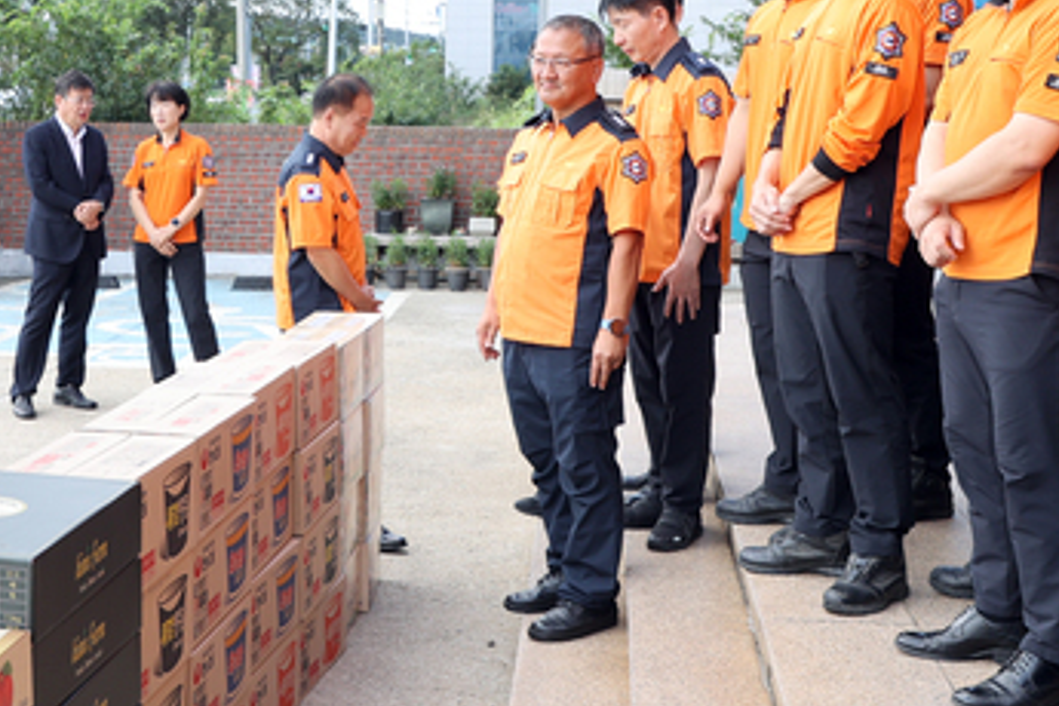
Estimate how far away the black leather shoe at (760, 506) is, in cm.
535.9
